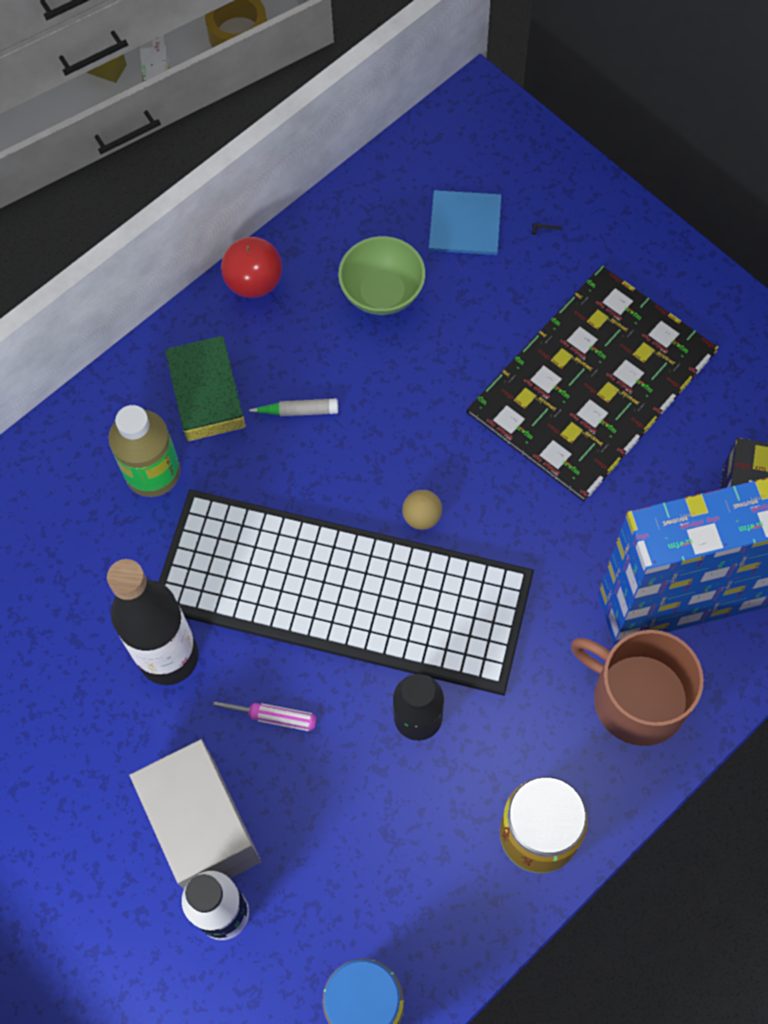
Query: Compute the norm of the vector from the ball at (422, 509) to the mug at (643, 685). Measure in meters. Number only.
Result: 0.27
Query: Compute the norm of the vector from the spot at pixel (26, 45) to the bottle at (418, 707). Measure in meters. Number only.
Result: 1.43
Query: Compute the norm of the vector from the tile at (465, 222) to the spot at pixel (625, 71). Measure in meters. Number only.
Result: 0.29
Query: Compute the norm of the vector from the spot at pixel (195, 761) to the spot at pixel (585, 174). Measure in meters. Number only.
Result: 0.79
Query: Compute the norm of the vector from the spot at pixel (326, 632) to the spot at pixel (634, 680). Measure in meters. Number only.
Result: 0.30
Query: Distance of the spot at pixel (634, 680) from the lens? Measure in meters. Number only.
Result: 1.41
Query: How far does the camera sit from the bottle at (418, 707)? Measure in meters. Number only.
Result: 1.32
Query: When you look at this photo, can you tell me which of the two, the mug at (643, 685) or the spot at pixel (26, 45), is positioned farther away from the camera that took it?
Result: spot at pixel (26, 45)
